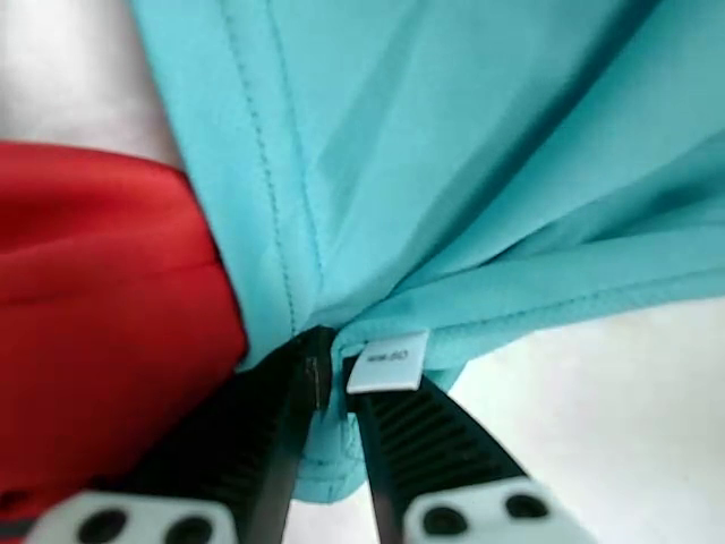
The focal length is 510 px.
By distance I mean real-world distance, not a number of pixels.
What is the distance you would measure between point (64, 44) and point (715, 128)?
135 mm

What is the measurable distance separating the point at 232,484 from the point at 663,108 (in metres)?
0.11

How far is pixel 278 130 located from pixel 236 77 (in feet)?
0.04

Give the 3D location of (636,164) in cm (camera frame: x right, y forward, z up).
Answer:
(5.7, 10.8, 2.2)

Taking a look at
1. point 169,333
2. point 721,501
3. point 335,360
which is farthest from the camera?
point 721,501

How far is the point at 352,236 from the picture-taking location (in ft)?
0.39

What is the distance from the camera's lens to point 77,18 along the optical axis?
10.2 centimetres

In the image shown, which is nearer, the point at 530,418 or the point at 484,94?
the point at 484,94

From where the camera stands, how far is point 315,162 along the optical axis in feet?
0.37

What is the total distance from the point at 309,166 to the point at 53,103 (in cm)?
5.5

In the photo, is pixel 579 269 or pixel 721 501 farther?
pixel 721 501

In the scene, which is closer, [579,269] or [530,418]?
[579,269]

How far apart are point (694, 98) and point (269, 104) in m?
0.09

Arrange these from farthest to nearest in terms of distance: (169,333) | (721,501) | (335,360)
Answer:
(721,501) > (335,360) > (169,333)

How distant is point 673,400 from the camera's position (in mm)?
138

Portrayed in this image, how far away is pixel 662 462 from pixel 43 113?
0.18m

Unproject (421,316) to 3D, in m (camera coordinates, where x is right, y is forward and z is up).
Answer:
(0.014, 0.119, -0.011)

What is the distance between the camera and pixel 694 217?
11.3cm

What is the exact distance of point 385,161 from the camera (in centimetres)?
11.4

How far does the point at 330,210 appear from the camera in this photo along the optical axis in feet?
0.38

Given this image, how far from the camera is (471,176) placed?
0.379ft

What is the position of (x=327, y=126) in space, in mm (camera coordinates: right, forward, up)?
(-8, 111, 31)

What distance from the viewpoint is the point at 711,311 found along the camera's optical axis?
0.13m
